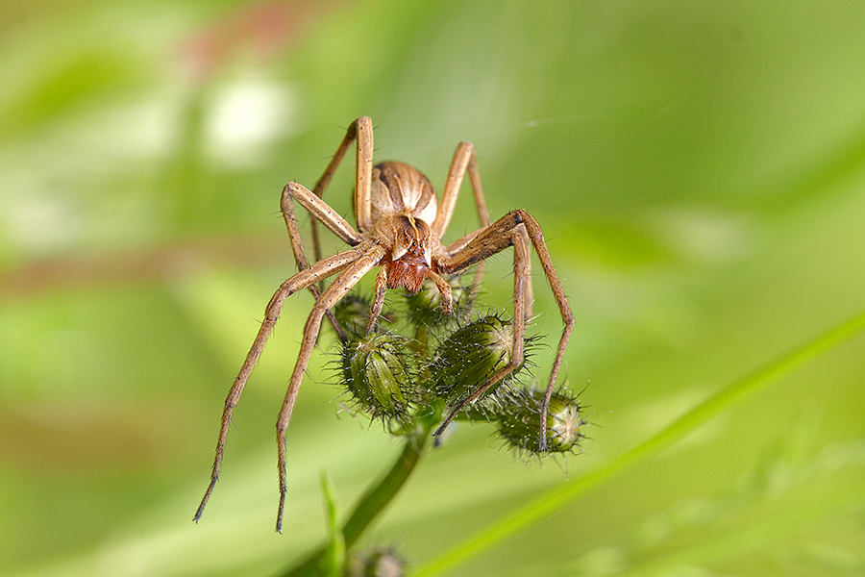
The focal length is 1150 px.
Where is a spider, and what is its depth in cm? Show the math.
Pixel: (399, 263)
Edges: (194, 517), (526, 212)
Span in pixels = √((526 - 194)² + (517 - 212)²) = 451 px
True span ≈ 3.0 cm
Depth = focal length × true span / span in pixels = 1150 × 3.0 / 451 = 7.6 cm
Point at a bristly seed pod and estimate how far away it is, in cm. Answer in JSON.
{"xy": [380, 375], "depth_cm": 5.8}
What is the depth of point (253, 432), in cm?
10.5
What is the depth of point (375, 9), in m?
0.106
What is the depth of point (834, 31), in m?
0.093
